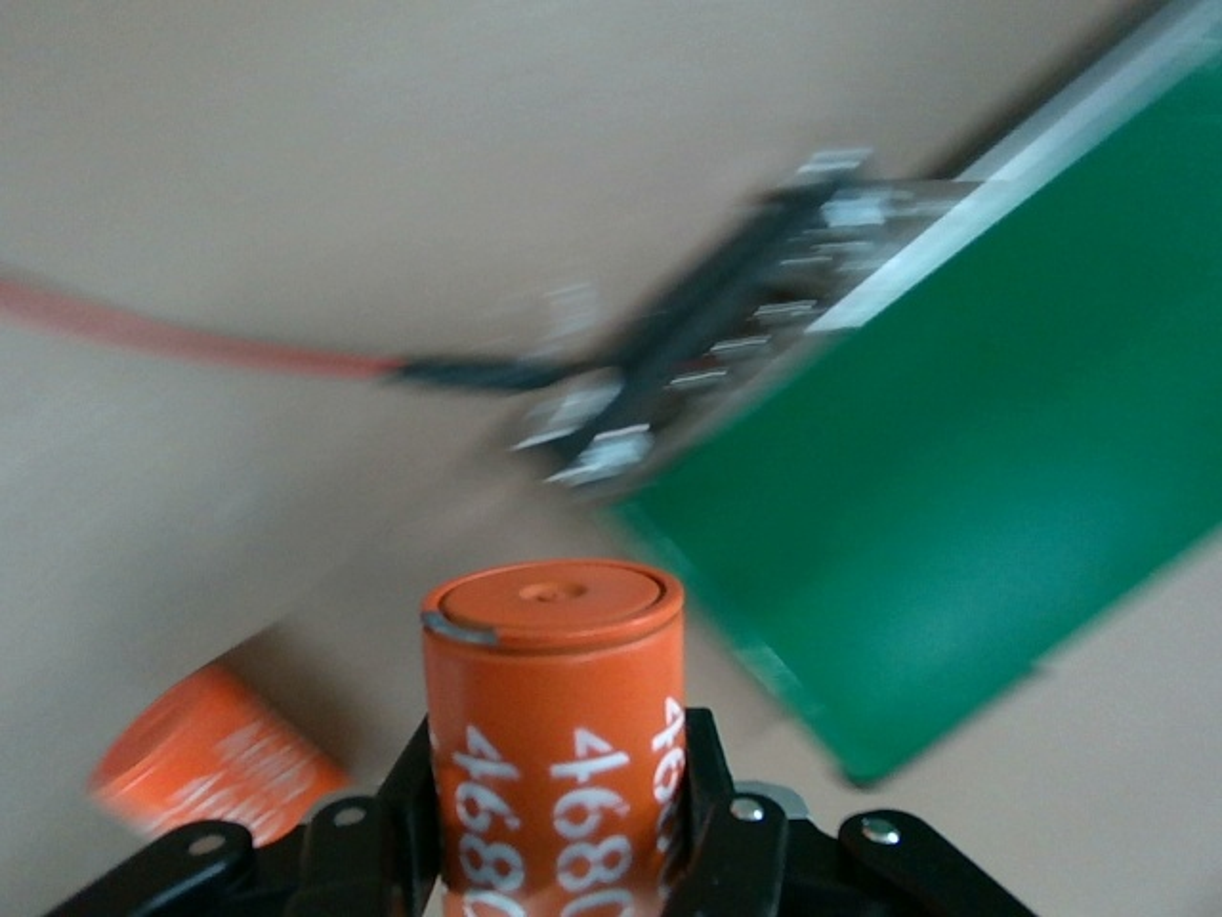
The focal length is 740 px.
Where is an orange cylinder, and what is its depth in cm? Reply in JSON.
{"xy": [554, 658], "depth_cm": 10.9}
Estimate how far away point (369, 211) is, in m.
0.22
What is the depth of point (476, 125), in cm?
22.0
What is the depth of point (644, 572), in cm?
14.4
